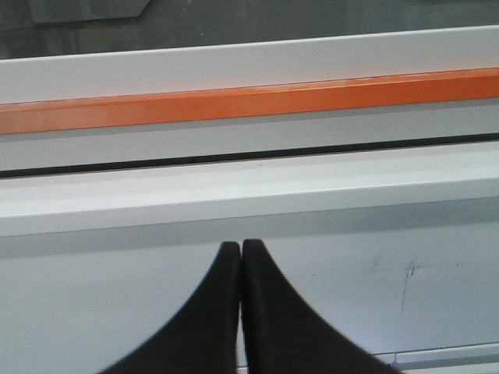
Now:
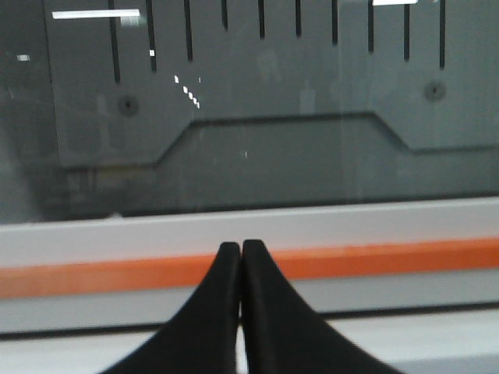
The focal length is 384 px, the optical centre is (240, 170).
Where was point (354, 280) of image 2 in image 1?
[354, 114]
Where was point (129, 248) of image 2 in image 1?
[107, 84]
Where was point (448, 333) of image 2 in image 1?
[449, 163]
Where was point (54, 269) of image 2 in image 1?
[27, 106]
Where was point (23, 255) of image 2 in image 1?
out of view
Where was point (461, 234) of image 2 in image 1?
[477, 61]
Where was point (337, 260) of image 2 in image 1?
[338, 91]
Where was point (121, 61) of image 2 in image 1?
out of view
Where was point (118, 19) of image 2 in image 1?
out of view
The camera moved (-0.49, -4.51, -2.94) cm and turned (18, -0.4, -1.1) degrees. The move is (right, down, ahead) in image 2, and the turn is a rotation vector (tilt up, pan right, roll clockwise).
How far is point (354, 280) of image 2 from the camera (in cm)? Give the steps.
In image 1: (354, 114)
Lens distortion: small
Without the rotation = (354, 114) rotated by (-18, 0.4, 1.1) degrees = (357, 238)
Parallax in y = 238 - 280 = -42 px
Pixels from centre = 238 - 170 = 68 px
Depth = (focal length * move down - pixels from centre * move ahead) / parallax = (384 * (-4.51) - 68 * (-2.94)) / (-42) = (-1731.84 - (-199.92)) / (-42) = -1531.92 / (-42) = 36.5 cm
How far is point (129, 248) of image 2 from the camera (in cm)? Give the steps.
In image 1: (107, 84)
Lens distortion: small
Without the rotation = (107, 84) rotated by (-18, 0.4, 1.1) degrees = (113, 204)
Parallax in y = 204 - 248 = -44 px
Pixels from centre = 204 - 170 = 34 px
Depth = (focal length * move down - pixels from centre * move ahead) / parallax = (384 * (-4.51) - 34 * (-2.94)) / (-44) = (-1731.84 - (-99.96)) / (-44) = -1631.88 / (-44) = 37.1 cm
